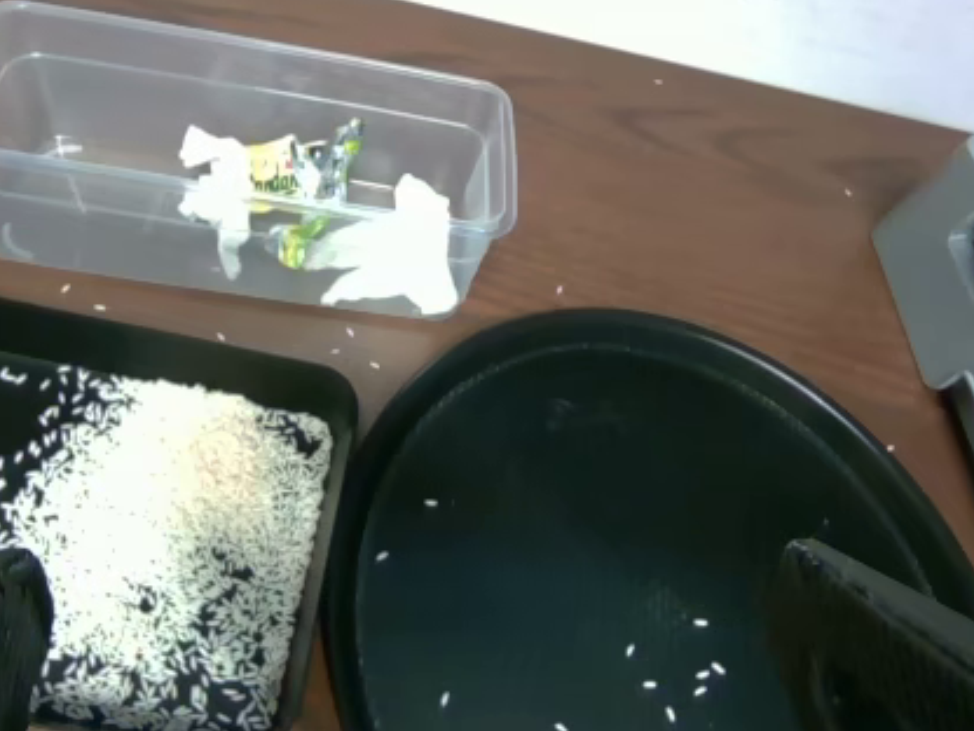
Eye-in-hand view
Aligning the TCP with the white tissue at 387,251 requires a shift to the left.
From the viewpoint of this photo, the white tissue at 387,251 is 437 millimeters away.
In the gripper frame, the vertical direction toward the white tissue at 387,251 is down.
